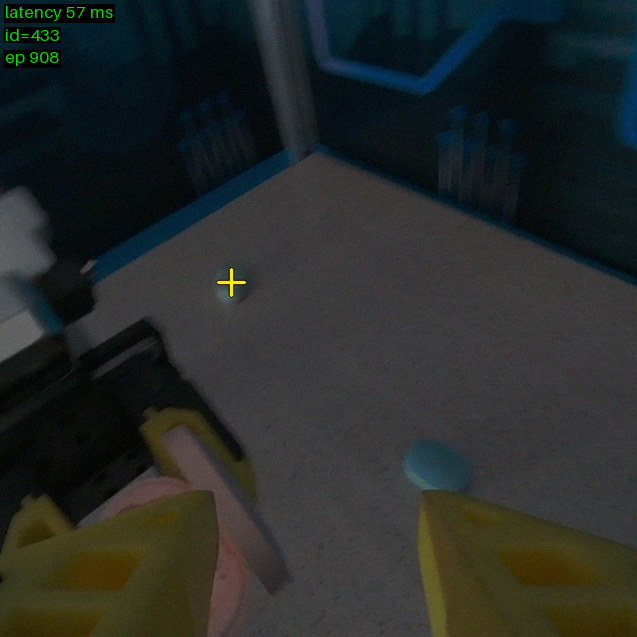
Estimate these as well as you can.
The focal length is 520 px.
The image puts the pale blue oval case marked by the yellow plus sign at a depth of 67.4 cm.
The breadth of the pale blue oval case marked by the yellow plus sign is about 4.8 cm.
